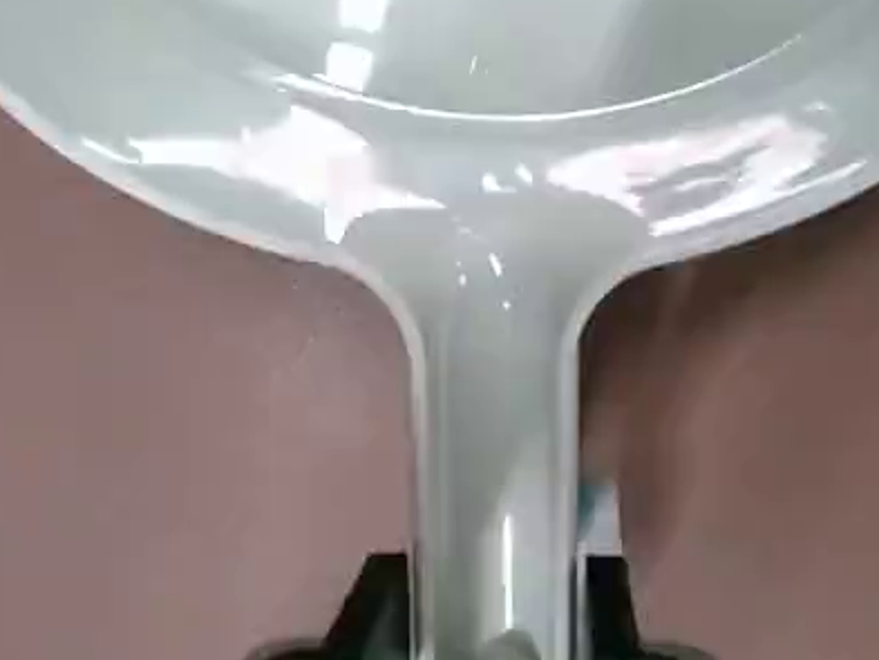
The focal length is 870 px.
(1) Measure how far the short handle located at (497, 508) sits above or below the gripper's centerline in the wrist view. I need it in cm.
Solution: 2.1 up
